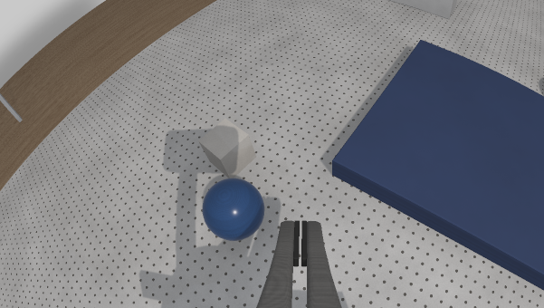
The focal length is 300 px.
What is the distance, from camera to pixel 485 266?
0.541 ft

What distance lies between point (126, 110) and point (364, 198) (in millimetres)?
276

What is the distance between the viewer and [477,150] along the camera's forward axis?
0.642 ft

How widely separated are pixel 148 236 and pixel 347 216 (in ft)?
0.511

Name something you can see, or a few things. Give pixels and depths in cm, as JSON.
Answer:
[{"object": "ball", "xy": [233, 209], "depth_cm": 18.3}, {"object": "box", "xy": [472, 161], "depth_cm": 19.2}, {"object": "block", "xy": [228, 148], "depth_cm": 22.6}]

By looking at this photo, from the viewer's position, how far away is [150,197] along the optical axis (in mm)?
247

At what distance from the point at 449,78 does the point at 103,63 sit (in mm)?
2746

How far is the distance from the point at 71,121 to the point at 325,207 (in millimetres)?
336

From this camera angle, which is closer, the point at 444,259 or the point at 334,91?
the point at 444,259

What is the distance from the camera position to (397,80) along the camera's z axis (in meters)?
0.251

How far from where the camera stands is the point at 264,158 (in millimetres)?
251

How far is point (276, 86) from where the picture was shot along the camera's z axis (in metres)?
0.301

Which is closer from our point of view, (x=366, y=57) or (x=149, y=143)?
(x=149, y=143)

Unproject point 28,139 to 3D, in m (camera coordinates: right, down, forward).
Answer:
(-2.017, -0.147, 1.953)

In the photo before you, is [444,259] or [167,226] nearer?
[444,259]

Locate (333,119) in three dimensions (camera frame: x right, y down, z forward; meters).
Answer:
(0.054, -0.031, 0.264)

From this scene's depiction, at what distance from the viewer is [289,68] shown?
31.6 cm

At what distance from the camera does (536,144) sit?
0.616ft
